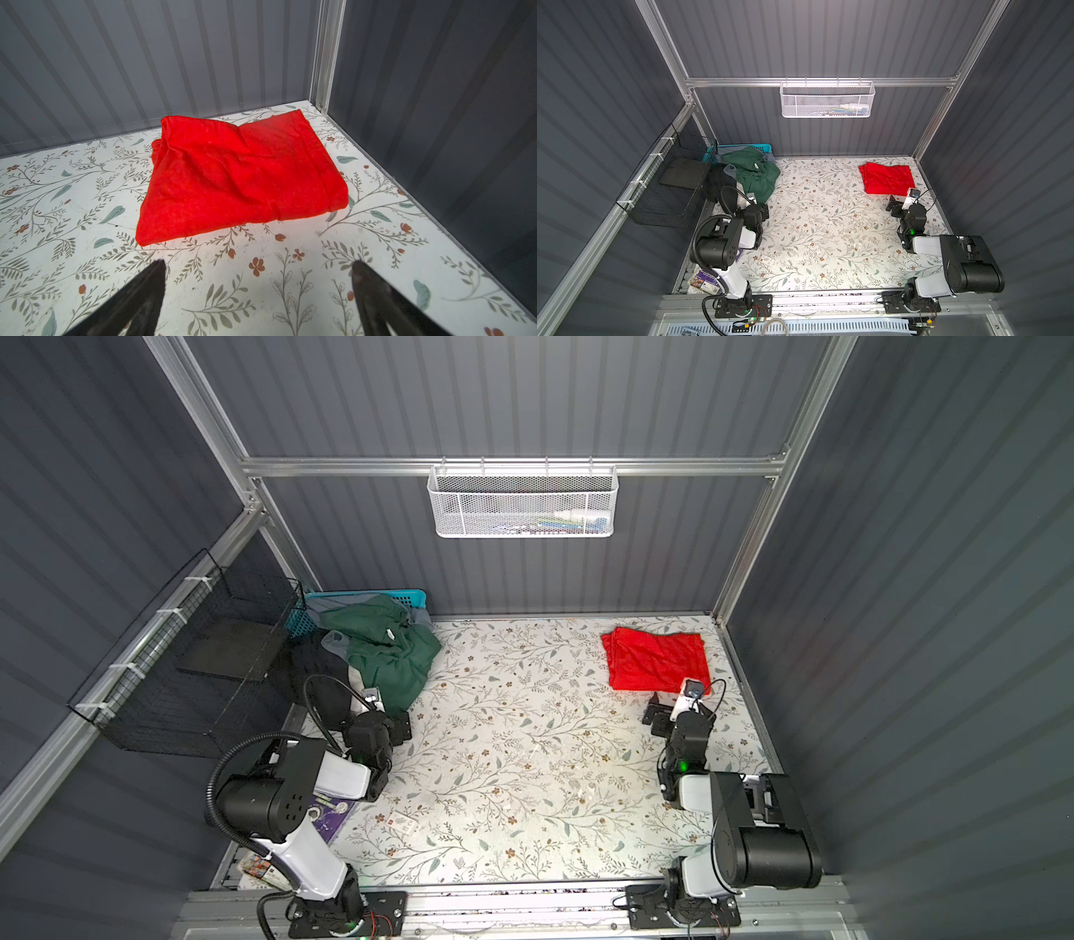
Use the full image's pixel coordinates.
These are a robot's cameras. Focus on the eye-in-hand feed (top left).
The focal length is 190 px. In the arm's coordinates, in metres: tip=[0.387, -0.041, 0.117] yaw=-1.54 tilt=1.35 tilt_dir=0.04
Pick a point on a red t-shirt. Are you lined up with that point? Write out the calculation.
Red t-shirt: pixel (241, 177)
Going straight down, the gripper lands at: (263, 329)
Gap right in the picture ≈ -0.023 m
Gap up in the picture ≈ 0.134 m
Picture right, in the arm's axes = (cos(yaw), sin(yaw)) = (cos(-1.54), sin(-1.54)) = (0.031, -1.000)
Picture up, in the arm's axes = (-sin(yaw), cos(yaw)) = (1.000, 0.031)
Move = gap right × picture right + gap up × picture up = -0.023 × (0.031, -1.000) + 0.134 × (1.000, 0.031) = (0.133, 0.027) m
Goal = tip + move = (0.387, -0.041) + (0.133, 0.027) = (0.520, -0.014) m
Distance to move = √(0.133² + 0.027²) = 0.136 m
Lined up (within 0.02 m)? 0.136 ≥ 0.02, so no
